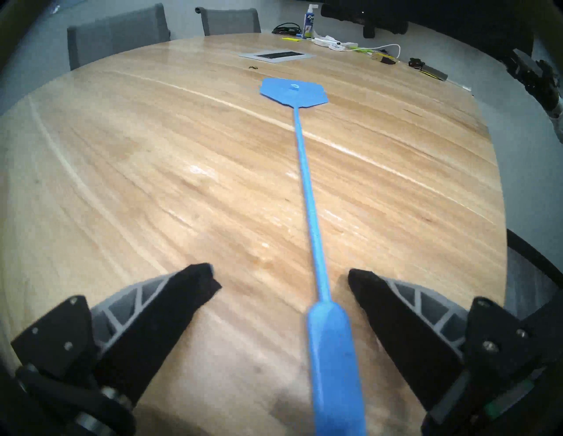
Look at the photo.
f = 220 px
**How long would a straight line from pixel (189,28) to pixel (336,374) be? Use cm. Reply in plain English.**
The estimated distance from pixel (336,374) to pixel (189,28) is 249.5 centimetres.

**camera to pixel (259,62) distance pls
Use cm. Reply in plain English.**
The camera sees pixel (259,62) at a depth of 46.9 centimetres.

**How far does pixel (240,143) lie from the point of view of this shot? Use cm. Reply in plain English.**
The estimated depth of pixel (240,143) from the camera is 20.8 centimetres.

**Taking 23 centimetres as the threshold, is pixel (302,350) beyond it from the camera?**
No

